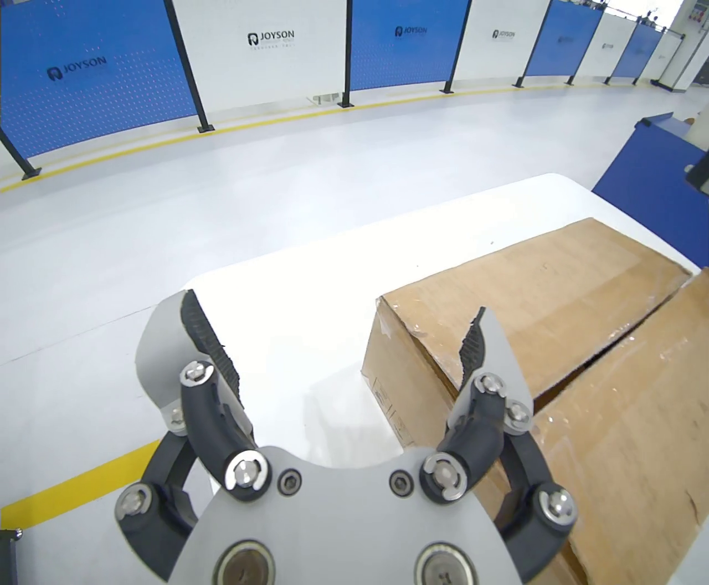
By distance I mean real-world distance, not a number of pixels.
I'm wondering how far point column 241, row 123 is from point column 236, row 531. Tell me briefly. Straight line: 302.3 centimeters.
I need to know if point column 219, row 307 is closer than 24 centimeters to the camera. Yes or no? no
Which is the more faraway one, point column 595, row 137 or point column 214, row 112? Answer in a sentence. The more distant is point column 595, row 137.
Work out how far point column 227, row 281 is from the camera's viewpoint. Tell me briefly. 42.5 centimeters from the camera.
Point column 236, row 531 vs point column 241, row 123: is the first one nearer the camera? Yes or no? yes
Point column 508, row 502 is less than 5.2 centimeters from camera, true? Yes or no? no
